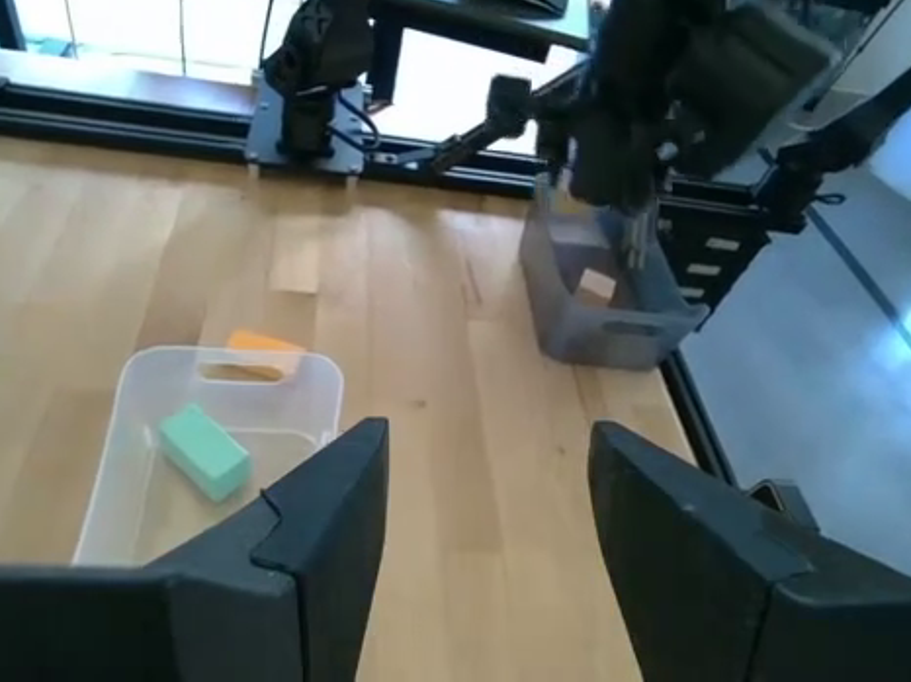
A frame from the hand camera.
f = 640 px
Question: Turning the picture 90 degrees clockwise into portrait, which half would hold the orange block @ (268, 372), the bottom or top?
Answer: Top

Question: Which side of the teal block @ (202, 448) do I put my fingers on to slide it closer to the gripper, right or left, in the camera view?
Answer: Left

